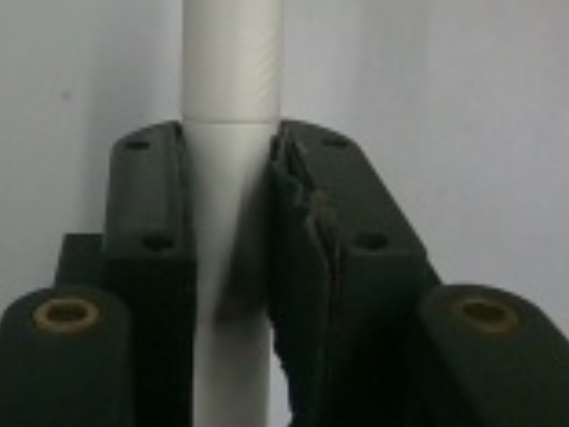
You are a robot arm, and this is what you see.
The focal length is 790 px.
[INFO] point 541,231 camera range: 17 cm
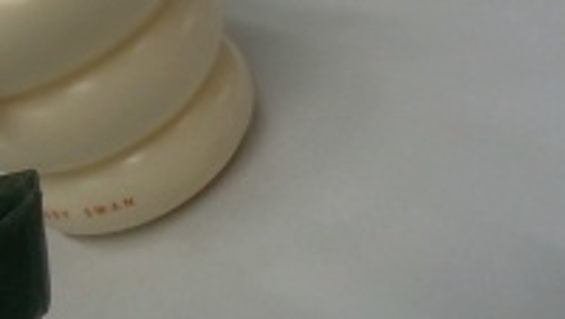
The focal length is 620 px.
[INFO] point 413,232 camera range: 18 cm
